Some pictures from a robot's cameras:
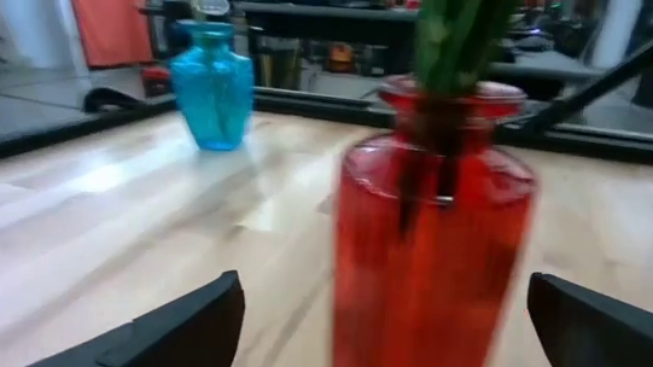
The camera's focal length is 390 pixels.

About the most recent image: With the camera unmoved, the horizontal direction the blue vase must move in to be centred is right.
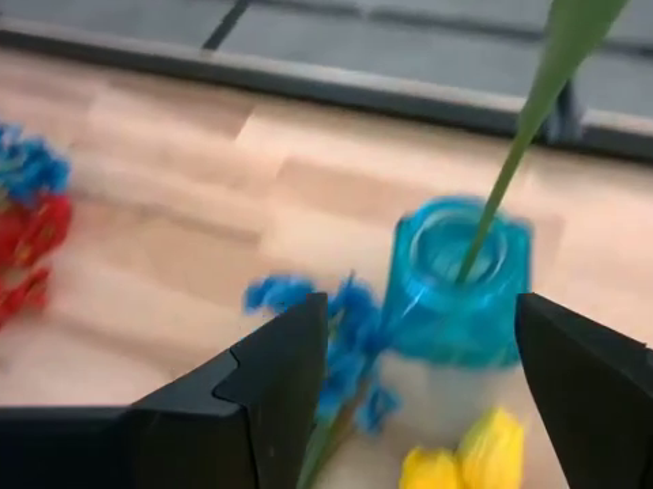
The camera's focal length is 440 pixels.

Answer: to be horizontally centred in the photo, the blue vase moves left.
